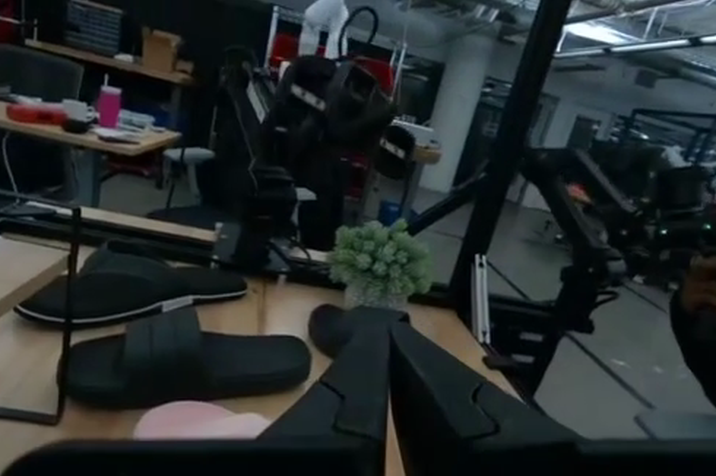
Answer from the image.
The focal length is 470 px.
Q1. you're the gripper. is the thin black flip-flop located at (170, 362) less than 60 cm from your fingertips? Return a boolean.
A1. true

